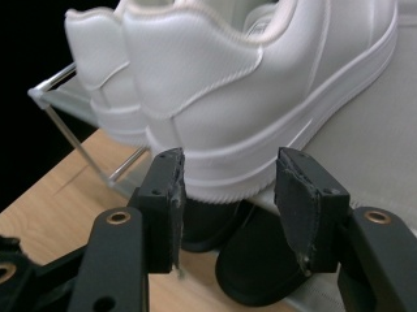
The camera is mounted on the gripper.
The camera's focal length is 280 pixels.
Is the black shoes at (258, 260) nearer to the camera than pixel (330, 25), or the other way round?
Pixel (330, 25)
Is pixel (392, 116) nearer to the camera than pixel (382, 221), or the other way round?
Pixel (382, 221)
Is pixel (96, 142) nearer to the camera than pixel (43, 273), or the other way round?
Pixel (43, 273)
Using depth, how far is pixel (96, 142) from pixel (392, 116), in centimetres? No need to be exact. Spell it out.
Fifty-four centimetres
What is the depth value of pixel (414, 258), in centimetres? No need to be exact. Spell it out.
Six centimetres
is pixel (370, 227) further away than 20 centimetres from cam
No
